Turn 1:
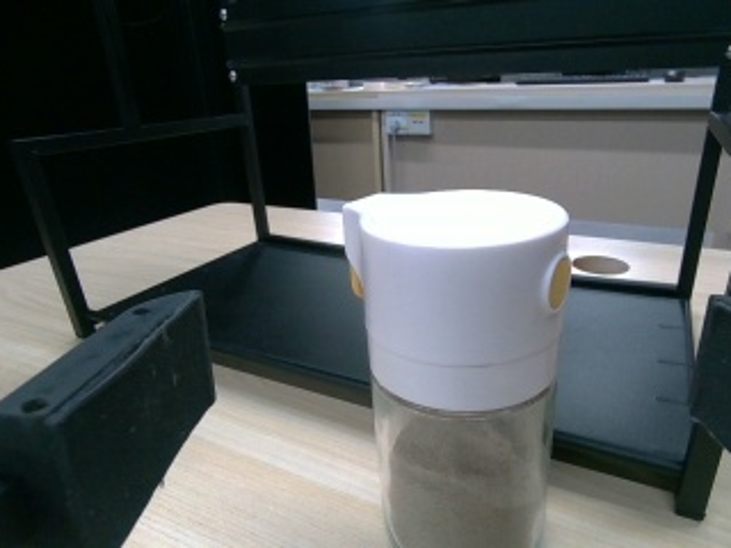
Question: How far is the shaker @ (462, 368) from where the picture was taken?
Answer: roughly 5.3 inches

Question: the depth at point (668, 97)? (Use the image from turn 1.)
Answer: roughly 55.3 inches

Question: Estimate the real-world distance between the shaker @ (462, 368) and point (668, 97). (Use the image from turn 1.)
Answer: roughly 64.5 inches

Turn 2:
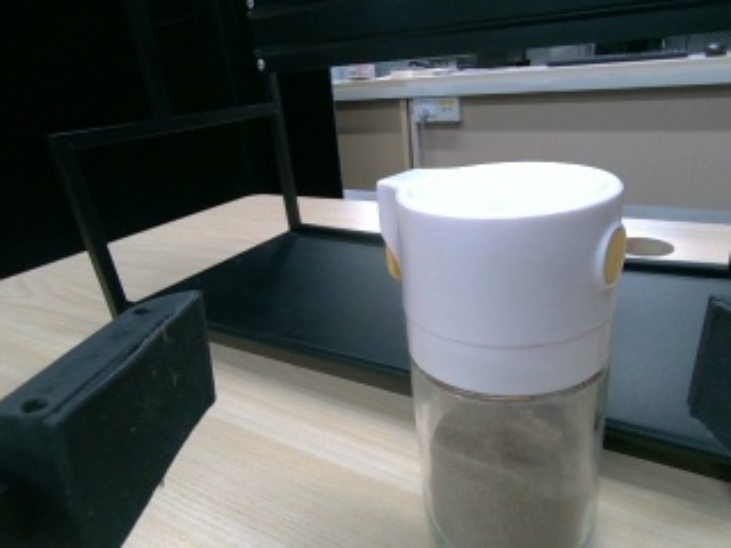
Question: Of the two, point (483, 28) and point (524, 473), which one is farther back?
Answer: point (483, 28)

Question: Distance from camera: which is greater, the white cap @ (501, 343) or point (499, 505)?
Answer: point (499, 505)

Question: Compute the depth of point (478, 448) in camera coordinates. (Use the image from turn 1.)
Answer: roughly 5.7 inches

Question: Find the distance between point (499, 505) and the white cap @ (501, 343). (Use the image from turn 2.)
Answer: roughly 2.3 inches

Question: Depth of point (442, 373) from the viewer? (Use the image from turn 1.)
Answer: roughly 5.3 inches

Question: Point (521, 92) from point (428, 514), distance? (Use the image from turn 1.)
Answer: roughly 66.3 inches

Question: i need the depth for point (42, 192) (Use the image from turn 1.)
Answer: roughly 13.0 inches

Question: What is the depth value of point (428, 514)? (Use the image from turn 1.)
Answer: roughly 6.3 inches

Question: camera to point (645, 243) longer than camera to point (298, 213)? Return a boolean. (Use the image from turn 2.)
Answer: false

